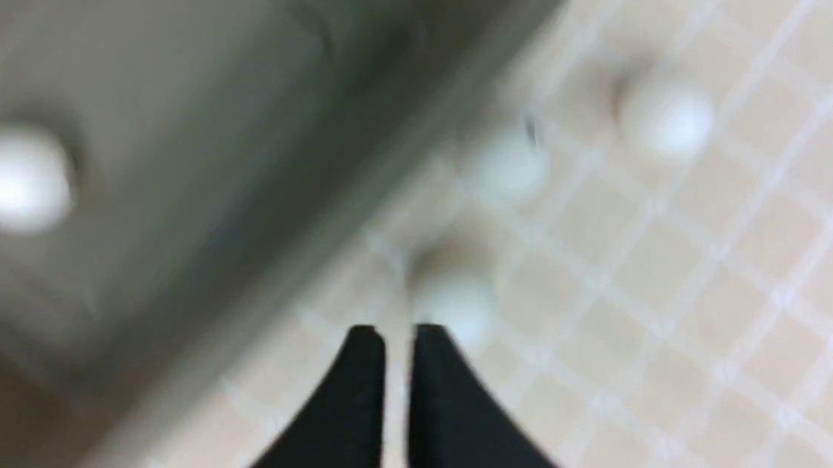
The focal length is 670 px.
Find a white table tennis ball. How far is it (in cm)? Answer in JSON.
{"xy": [16, 162], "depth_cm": 27.7}
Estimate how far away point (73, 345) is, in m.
0.281
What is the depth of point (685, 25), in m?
0.341
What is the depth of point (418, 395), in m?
0.095
